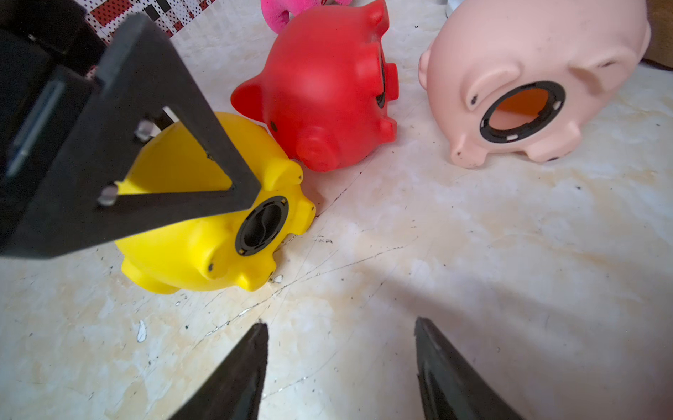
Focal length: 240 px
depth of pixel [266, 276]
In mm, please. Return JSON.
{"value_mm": 173}
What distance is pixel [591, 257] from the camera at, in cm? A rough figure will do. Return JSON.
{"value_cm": 15}
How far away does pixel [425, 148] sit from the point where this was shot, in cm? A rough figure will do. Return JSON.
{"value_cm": 21}
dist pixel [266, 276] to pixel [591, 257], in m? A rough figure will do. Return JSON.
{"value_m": 0.21}
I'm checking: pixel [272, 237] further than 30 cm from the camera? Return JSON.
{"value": false}
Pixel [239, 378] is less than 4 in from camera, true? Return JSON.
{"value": true}
